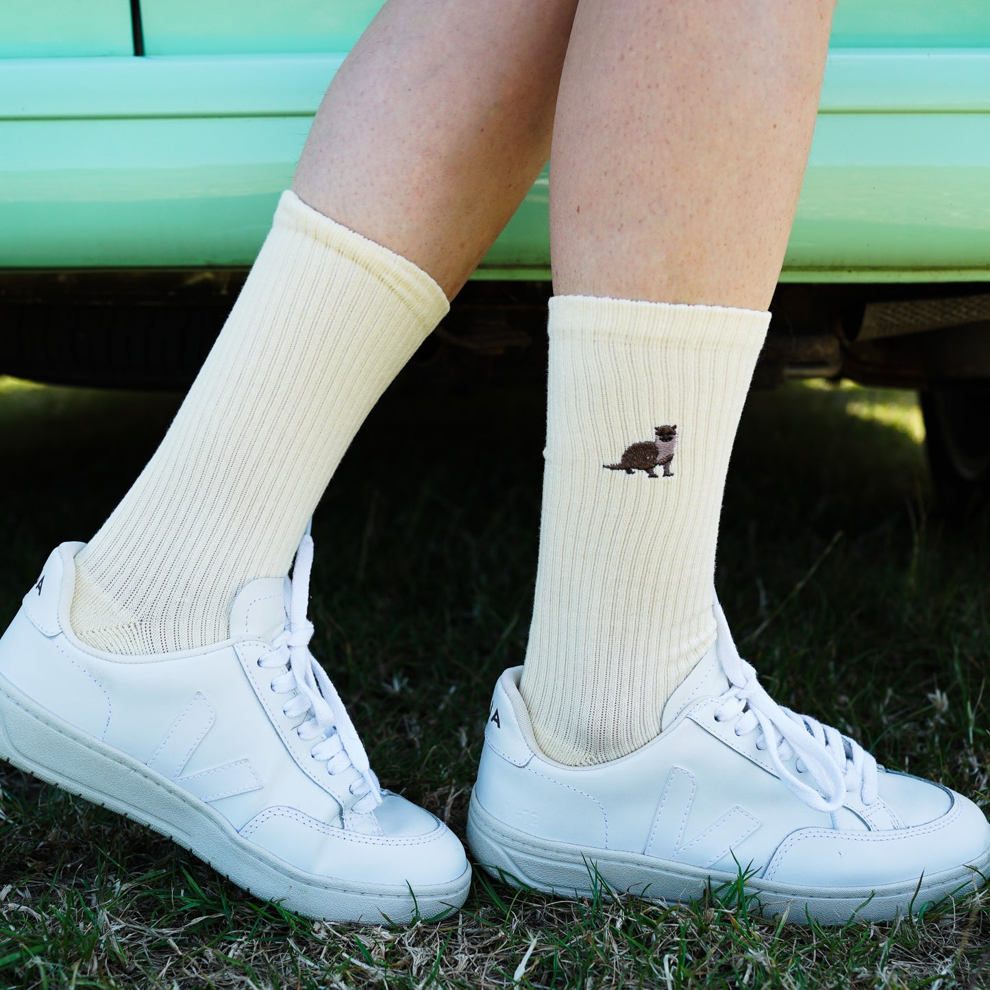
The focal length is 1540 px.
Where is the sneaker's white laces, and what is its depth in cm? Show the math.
Location: (317, 692)
Endpoints: (307, 527), (356, 811)
Size in pixels = sqrt((356 - 307)^2 + (811 - 527)^2) = 288 px
Actual size: about 15.7 cm
Depth = focal length * actual size / size in pixels = 1540 * 15.7 / 288 = 84.0 cm
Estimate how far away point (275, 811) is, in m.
0.820
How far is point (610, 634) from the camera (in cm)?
81.7
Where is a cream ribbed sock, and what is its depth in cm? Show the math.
Location: (629, 518)
Endpoints: (585, 763), (664, 304)
Size in pixels = sqrt((664 - 585)^2 + (763 - 304)^2) = 466 px
Actual size: about 24.2 cm
Depth = focal length * actual size / size in pixels = 1540 * 24.2 / 466 = 80.0 cm
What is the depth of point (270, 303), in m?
0.811
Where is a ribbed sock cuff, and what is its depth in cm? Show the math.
Location: (656, 324)
Endpoints: (551, 316), (765, 329)
Size in pixels = sqrt((765 - 551)^2 + (329 - 316)^2) = 214 px
Actual size: about 10.7 cm
Depth = focal length * actual size / size in pixels = 1540 * 10.7 / 214 = 77.0 cm
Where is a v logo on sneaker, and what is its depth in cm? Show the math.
Location: (188, 745)
Endpoints: (171, 725), (233, 795)
Size in pixels = sqrt((233 - 171)^2 + (795 - 725)^2) = 94 px
Actual size: about 5.0 cm
Depth = focal length * actual size / size in pixels = 1540 * 5.0 / 94 = 81.9 cm
